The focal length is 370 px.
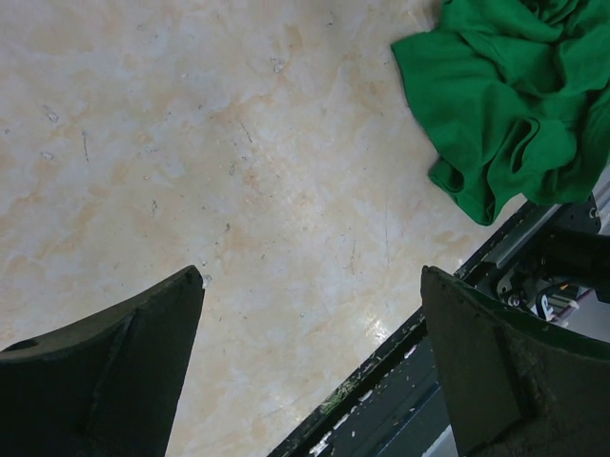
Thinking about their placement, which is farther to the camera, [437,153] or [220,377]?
[437,153]

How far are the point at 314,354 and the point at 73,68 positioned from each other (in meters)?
0.279

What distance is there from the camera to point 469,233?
1.304 feet

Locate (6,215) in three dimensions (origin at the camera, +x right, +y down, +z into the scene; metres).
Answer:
(-0.183, -0.008, 0.221)

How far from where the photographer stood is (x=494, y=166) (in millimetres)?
367

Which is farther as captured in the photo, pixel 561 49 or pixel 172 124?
pixel 561 49

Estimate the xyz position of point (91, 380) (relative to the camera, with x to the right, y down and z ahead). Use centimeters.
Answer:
(-4.5, 3.1, 7.6)

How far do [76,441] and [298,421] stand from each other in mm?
295

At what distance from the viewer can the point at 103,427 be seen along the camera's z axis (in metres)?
0.080

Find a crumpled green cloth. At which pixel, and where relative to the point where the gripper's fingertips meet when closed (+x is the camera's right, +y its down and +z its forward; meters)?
(505, 95), offset (0.189, -0.149, 0.209)

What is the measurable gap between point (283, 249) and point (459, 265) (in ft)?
0.675

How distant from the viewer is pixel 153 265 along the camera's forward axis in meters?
0.262

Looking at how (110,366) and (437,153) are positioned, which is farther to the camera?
(437,153)

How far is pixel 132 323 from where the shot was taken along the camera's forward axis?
9.3cm

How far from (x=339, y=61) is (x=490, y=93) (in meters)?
0.161

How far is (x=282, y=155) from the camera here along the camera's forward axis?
29.3cm

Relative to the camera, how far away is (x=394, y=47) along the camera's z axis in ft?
1.046

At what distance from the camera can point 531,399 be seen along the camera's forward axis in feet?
0.241
